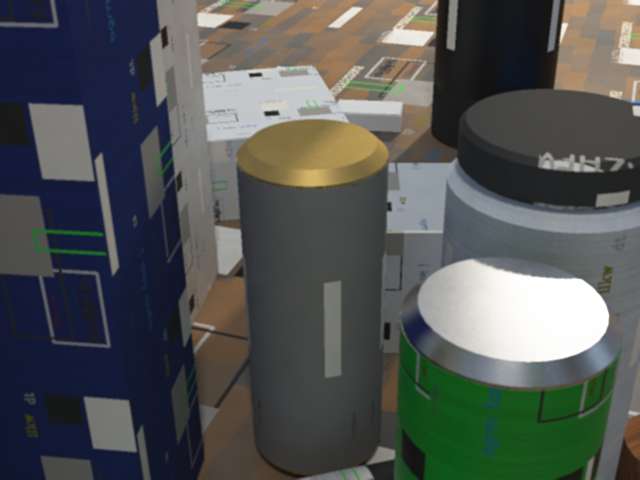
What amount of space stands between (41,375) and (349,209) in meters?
0.109

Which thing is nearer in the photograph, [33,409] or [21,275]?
[21,275]

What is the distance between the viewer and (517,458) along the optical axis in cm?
19.6

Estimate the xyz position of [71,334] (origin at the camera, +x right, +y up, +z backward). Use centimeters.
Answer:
(-7.1, -2.7, -24.5)

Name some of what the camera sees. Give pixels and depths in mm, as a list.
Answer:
- block [373,114]: 650 mm

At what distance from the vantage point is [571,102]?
0.281 m

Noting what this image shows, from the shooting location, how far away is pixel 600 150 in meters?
0.246

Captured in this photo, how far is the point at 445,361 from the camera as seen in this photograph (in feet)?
0.634

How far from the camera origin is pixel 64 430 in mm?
265

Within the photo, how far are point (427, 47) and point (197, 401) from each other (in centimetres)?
59.1

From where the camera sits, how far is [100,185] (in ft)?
0.735

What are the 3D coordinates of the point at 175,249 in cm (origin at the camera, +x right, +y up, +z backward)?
(-5.0, -0.3, -29.4)

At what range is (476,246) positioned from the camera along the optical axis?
0.263 metres

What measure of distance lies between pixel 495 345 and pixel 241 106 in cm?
38.8

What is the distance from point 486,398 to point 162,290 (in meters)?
0.129

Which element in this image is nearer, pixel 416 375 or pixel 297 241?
pixel 416 375

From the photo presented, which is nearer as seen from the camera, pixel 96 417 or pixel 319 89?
pixel 96 417

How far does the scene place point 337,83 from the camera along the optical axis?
0.756 m
